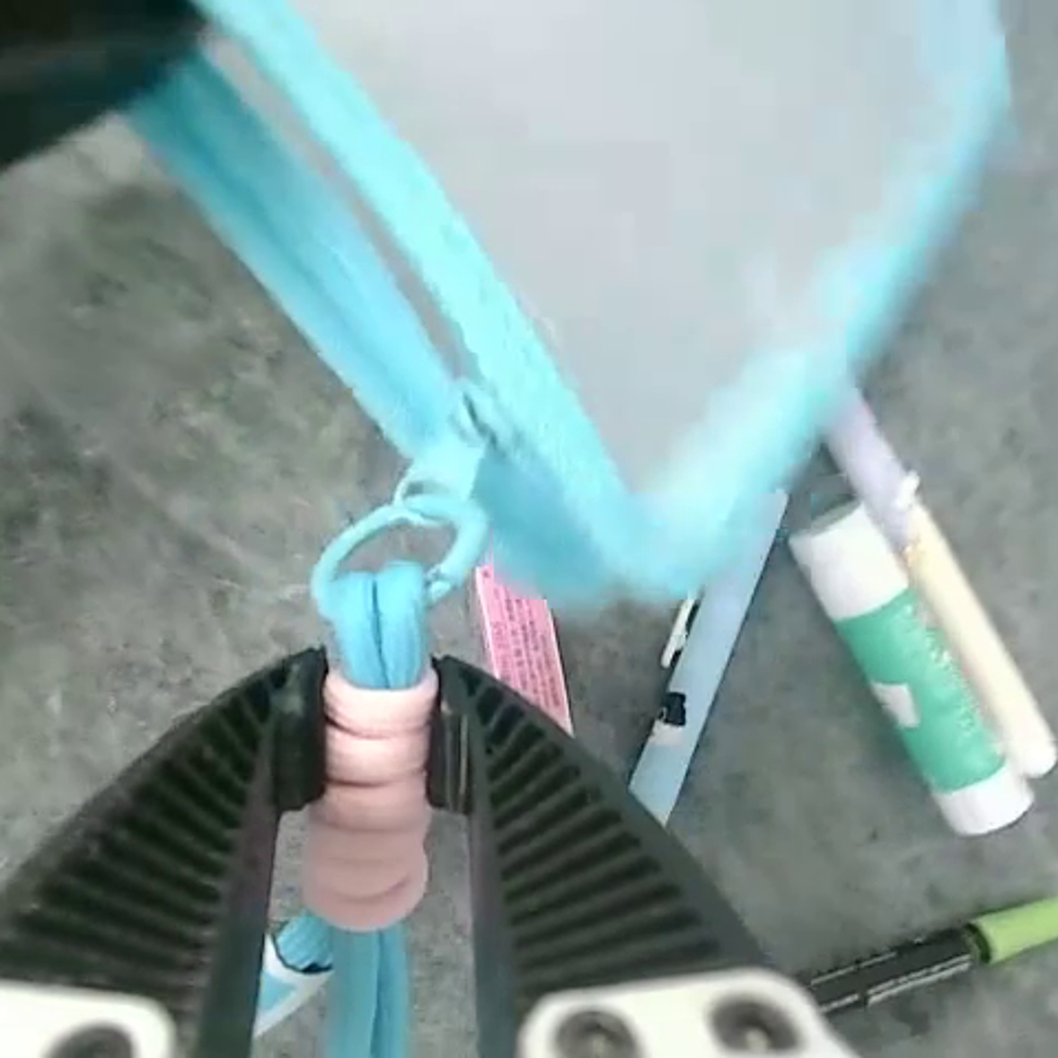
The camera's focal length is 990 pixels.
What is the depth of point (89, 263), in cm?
23.0
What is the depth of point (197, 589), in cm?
22.8
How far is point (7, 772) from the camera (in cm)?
22.0
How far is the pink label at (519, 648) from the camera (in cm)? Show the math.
True span ≈ 1.7 cm
Edges: (486, 654), (558, 642)
Span in pixels = √((558 - 486)² + (654 - 642)²) = 73 px
Depth = focal length · true span / span in pixels = 990 · 1.7 / 73 = 23.1 cm
